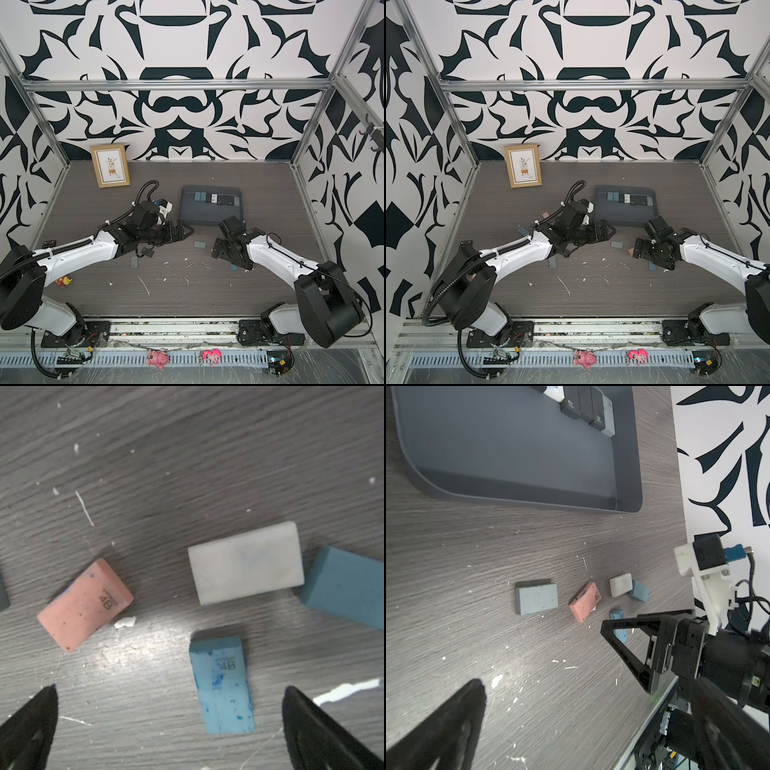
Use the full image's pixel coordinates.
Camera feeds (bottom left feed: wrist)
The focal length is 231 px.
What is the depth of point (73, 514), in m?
0.112
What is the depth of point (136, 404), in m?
0.097
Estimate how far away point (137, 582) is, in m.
0.115
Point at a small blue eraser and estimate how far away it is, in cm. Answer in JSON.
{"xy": [223, 686], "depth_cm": 11.1}
